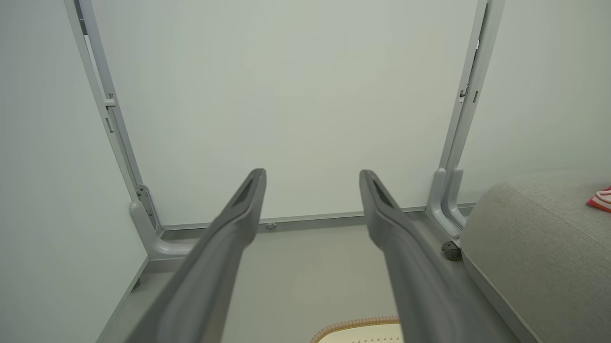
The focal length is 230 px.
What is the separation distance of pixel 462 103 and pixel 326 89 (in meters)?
0.433

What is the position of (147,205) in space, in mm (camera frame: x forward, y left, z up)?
(703, 480, -124)

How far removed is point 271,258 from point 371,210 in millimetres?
720

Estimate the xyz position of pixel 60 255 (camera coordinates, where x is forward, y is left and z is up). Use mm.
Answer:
(374, 416, -155)

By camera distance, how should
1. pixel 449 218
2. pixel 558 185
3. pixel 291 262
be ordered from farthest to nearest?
pixel 449 218 > pixel 291 262 > pixel 558 185

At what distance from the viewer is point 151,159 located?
0.655 m

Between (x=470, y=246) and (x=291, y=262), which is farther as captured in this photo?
(x=291, y=262)

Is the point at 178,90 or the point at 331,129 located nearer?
the point at 178,90

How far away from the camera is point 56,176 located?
0.372m

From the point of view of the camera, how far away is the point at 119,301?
50.8 centimetres

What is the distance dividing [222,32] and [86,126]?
35.0cm

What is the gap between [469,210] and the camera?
869 millimetres

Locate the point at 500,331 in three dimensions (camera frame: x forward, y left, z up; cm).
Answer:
(50.9, -44.8, -38.5)

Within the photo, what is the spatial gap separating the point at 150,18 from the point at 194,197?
48.3 centimetres

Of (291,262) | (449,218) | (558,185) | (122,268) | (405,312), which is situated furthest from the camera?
(449,218)

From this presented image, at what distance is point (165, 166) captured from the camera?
668 mm

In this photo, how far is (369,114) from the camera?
683mm

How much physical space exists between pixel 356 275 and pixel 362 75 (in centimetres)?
57.0

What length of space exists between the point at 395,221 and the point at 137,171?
0.772m

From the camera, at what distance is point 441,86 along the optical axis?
2.215 feet

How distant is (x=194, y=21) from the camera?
528 millimetres

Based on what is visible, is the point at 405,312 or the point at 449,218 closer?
the point at 405,312

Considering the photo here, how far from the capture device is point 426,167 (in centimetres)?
78.8
